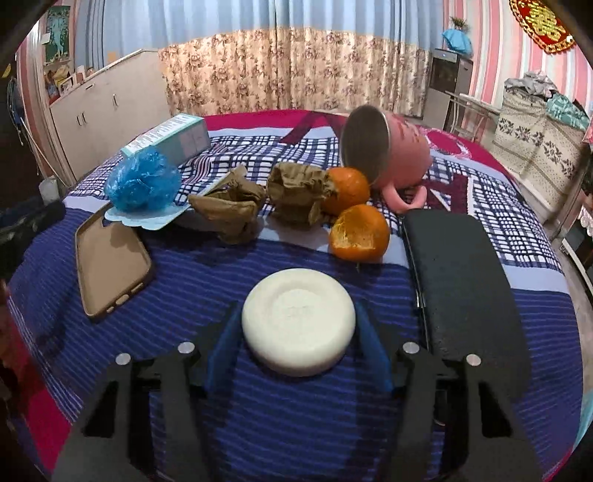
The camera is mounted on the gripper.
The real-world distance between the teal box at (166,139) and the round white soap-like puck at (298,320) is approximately 0.248 metres.
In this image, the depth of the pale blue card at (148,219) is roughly 0.165 metres.
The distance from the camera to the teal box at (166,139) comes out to 0.216 metres.
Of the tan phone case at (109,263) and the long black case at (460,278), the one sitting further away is the tan phone case.
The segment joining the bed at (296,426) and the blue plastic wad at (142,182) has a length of 0.206 metres.
